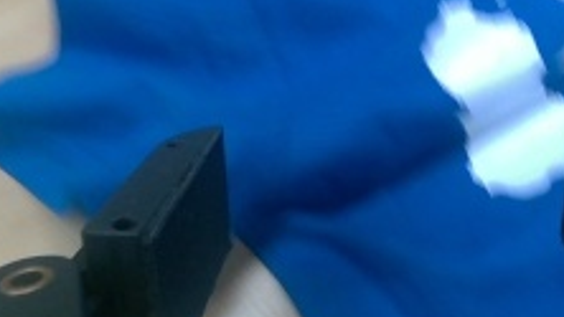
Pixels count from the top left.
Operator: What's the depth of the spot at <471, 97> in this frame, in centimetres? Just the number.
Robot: 15.6
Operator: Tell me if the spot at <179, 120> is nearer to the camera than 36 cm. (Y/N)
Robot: Y
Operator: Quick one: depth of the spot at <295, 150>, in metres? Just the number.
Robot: 0.156
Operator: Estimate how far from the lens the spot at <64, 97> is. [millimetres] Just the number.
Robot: 172
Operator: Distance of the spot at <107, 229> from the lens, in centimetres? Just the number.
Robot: 7.2
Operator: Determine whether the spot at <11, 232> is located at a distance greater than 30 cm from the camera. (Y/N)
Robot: N
